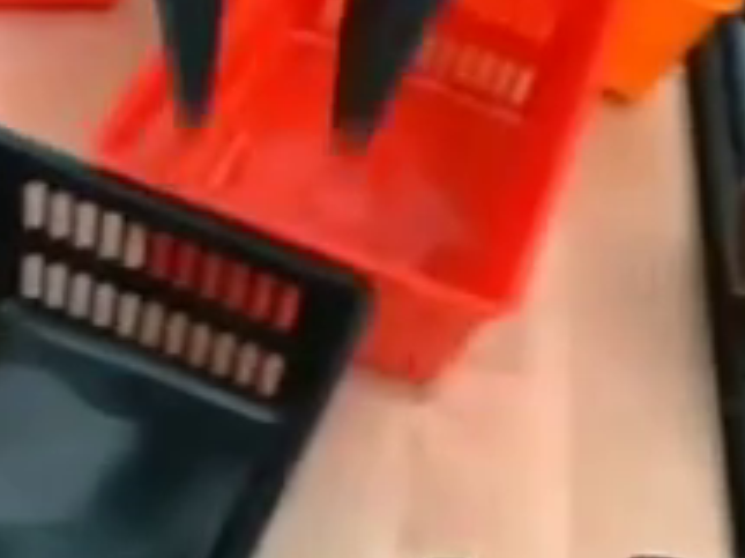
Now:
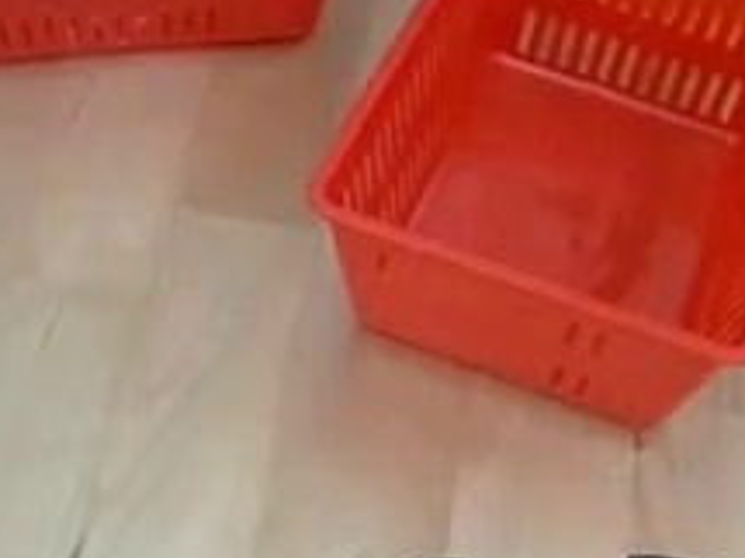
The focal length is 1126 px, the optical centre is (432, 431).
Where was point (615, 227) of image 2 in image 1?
[408, 198]
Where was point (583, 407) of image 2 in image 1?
[369, 363]
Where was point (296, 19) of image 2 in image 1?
out of view
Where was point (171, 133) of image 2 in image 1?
out of view
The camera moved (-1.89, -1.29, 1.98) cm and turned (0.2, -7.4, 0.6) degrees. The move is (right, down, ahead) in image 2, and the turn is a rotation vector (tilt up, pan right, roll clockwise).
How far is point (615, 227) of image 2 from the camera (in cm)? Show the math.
In image 1: (408, 198)
Lens distortion: small
With the camera's turn undone = (408, 198) rotated by (-0.2, 7.4, -0.6) degrees = (551, 200)
Disparity in x = 551 − 615 = -64 px
Pixels from centre = 551 − 432 = 119 px
Depth = (focal length × move right − pixels from centre × move ahead) / disparity = (1126 × (-1.89) − 119 × 1.98) / (-64) = (-2128.14 − 235.62) / (-64) = -2363.76 / (-64) = 36.9 cm
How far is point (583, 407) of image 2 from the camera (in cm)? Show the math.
In image 1: (369, 363)
Lens distortion: small
With the camera's turn undone = (369, 363) rotated by (-0.2, 7.4, -0.6) degrees = (514, 367)
Disparity in x = 514 − 583 = -69 px
Pixels from centre = 514 − 432 = 82 px
Depth = (focal length × move right − pixels from centre × move ahead) / disparity = (1126 × (-1.89) − 82 × 1.98) / (-69) = (-2128.14 − 162.36) / (-69) = -2290.5 / (-69) = 33.2 cm
